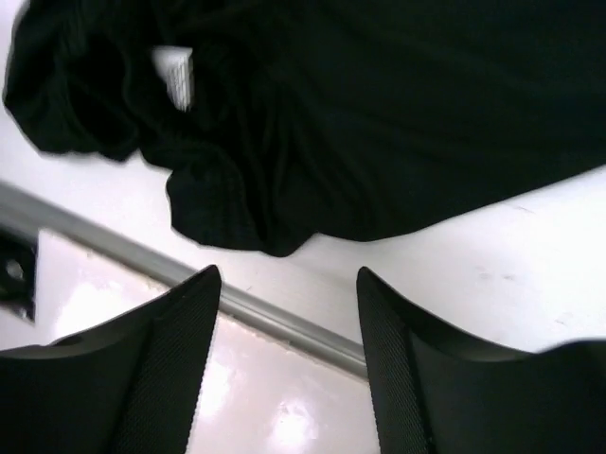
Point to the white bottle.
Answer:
not visible
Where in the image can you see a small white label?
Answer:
[173, 76]
